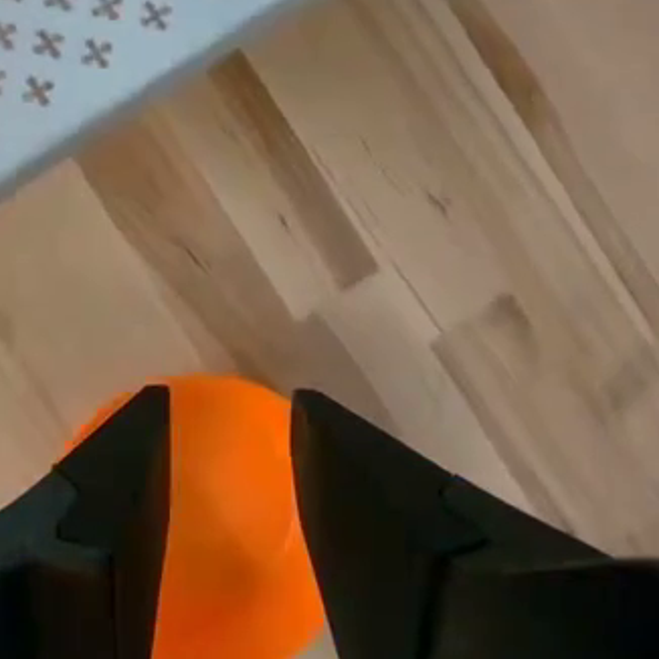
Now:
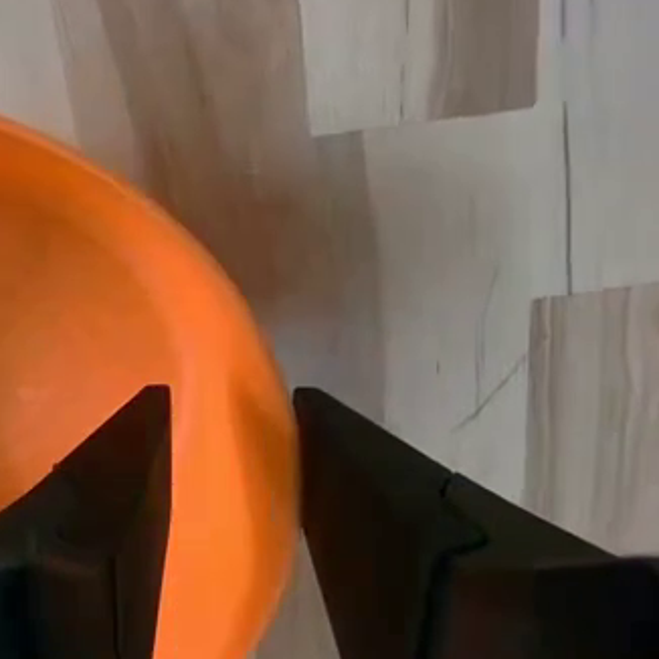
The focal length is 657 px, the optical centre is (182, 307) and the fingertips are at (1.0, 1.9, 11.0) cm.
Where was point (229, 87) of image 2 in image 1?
[251, 314]
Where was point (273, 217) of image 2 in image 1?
[299, 363]
